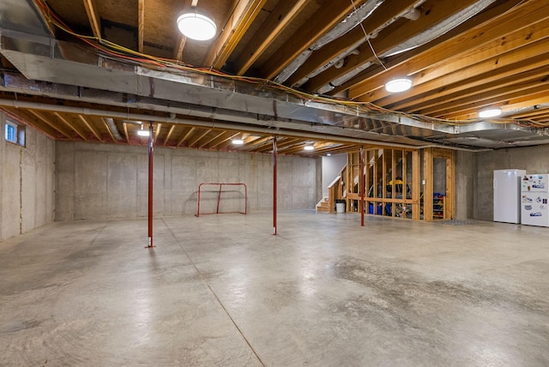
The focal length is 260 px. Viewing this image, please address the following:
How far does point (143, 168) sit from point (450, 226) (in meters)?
9.01

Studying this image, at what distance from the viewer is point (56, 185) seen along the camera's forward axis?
7.43 meters

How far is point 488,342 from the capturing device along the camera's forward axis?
5.64ft

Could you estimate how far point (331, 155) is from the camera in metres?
12.3

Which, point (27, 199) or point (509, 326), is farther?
point (27, 199)

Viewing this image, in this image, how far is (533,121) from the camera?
5348 mm

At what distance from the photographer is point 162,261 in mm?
3559

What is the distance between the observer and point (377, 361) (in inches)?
60.2

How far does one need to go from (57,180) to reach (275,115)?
7.05m

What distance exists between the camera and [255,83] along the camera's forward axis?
3.40 meters

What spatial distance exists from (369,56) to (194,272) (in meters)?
3.13

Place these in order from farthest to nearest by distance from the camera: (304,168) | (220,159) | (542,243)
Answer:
1. (304,168)
2. (220,159)
3. (542,243)

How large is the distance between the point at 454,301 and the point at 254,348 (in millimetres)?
1853

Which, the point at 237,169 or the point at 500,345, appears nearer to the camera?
the point at 500,345

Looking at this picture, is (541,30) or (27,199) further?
(27,199)

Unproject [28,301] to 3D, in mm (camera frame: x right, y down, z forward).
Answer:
(-2166, 1039, 2316)

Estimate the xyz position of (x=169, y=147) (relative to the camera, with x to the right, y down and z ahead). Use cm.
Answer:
(-357, -121, 894)

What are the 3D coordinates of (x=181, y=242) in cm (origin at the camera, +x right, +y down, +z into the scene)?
(-169, 107, 477)

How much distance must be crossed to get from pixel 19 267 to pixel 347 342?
399 centimetres

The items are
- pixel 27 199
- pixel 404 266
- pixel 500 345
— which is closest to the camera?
pixel 500 345

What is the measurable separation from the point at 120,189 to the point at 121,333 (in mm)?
7519

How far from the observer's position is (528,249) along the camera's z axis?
4.20m

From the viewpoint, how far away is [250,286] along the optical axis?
2650 millimetres
